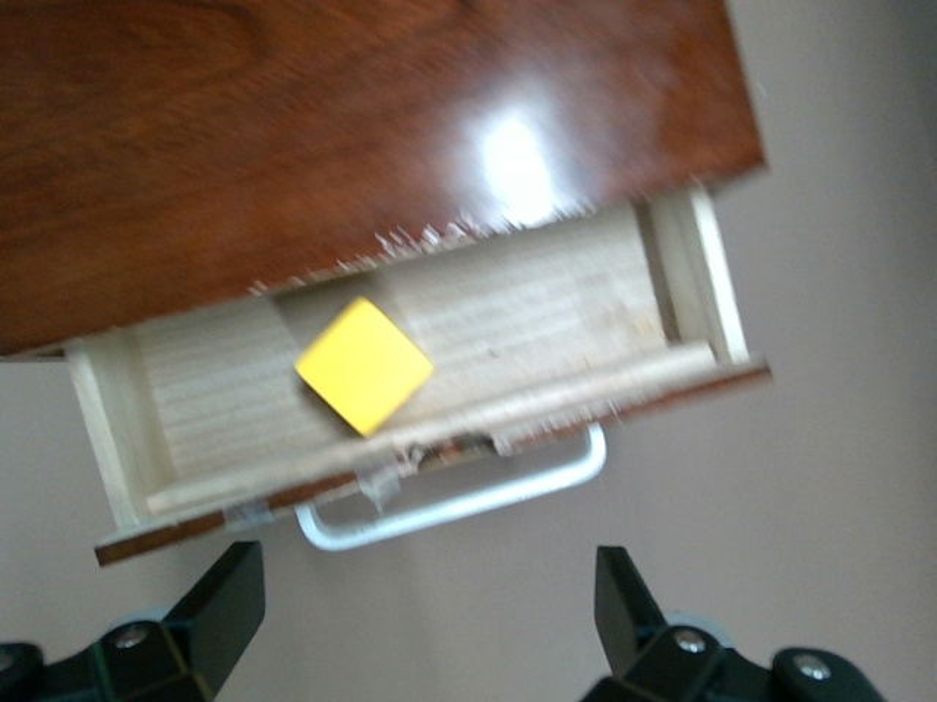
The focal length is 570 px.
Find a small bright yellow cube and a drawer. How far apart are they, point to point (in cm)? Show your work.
Small bright yellow cube: at (362, 364), depth ≈ 27.7 cm
Drawer: at (558, 328), depth ≈ 33.3 cm
Gap in the image plane ≈ 10.6 cm
Depth gap = 33.3 - 27.7 = 5.6 cm
Straight-line distance = sqrt(gap in the image plane^2 + depth gap^2) = sqrt(10.6^2 + 5.6^2) = 12.0 cm
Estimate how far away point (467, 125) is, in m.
0.243
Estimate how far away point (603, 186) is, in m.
0.247
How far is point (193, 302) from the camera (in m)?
0.232
